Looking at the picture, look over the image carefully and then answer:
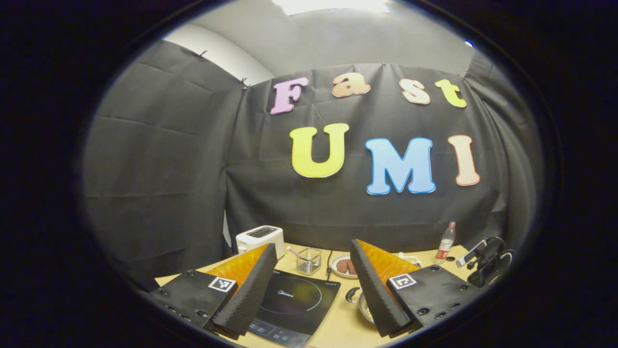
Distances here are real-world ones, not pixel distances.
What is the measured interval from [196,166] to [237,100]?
29.88 inches

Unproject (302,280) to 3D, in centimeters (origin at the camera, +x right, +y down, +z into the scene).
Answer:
(-2.3, 40.6, 42.0)

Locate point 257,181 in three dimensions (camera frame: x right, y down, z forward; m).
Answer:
(-0.334, 0.035, 0.953)

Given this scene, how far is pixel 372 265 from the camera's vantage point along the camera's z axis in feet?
0.307

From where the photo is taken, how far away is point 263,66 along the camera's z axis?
1.885 meters

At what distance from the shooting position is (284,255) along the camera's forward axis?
27.68 inches

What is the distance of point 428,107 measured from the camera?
2.026ft

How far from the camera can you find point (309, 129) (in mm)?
875

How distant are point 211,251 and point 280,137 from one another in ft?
3.271

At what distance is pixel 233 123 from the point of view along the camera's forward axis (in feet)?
3.542

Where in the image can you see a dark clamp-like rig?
(487, 263)

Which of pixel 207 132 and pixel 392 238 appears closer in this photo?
pixel 392 238

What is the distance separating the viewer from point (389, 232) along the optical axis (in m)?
0.654

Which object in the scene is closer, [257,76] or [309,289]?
[309,289]

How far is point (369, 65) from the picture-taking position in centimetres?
76.1

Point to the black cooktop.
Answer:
(294,304)

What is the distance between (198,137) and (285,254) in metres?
0.966

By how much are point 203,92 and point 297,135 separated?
81.5 cm

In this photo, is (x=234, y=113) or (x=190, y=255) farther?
(x=234, y=113)
